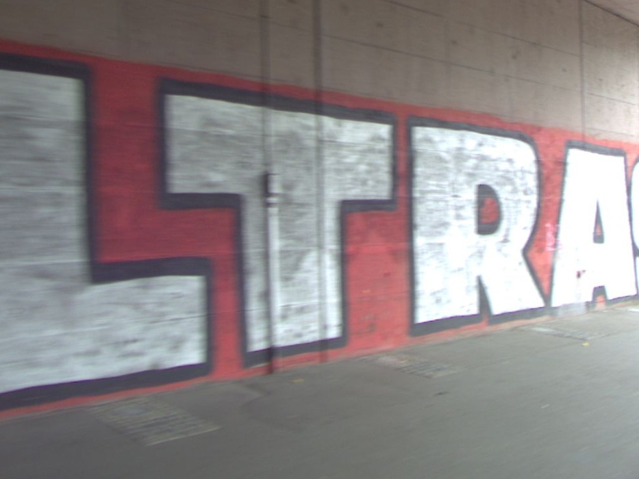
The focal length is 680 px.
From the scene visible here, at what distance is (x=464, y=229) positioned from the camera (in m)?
8.01

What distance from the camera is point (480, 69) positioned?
322 inches

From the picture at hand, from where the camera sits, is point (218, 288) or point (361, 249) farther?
point (361, 249)

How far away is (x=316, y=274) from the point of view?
21.3ft

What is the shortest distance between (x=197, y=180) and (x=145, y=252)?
74 cm

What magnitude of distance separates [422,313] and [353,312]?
1034 mm

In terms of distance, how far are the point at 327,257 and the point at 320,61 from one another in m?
1.83

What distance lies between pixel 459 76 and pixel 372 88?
58.3 inches

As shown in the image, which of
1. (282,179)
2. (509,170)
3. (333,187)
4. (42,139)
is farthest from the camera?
(509,170)

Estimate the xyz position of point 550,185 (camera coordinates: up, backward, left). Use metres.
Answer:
(0.71, -9.23, -3.13)

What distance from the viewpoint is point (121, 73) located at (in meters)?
5.20

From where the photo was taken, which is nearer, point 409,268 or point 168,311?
point 168,311

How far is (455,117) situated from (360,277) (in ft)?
7.44

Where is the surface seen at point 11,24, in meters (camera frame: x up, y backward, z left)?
(1.44, -4.65, 2.14)

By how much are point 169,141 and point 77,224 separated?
97 cm

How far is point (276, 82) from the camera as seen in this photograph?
6168 mm

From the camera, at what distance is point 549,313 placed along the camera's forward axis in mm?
9191

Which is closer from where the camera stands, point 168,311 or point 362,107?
point 168,311

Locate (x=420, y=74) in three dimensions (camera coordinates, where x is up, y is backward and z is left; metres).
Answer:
(1.76, -7.49, -1.12)

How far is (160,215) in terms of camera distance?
5419 millimetres

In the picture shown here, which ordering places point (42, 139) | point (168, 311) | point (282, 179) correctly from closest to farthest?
point (42, 139) → point (168, 311) → point (282, 179)

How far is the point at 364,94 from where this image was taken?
6922 millimetres

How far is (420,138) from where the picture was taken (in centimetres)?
747
